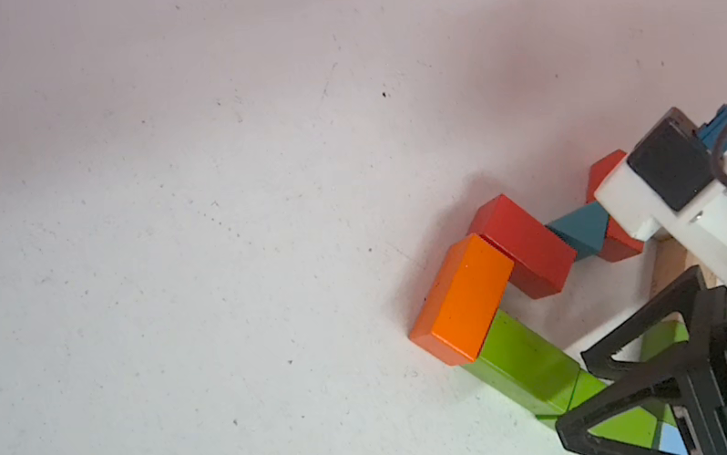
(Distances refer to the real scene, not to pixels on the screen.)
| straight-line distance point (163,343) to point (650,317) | 0.25 metres |
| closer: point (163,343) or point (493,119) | Point (163,343) |
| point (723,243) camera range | 0.24 metres |
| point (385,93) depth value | 0.37 metres |
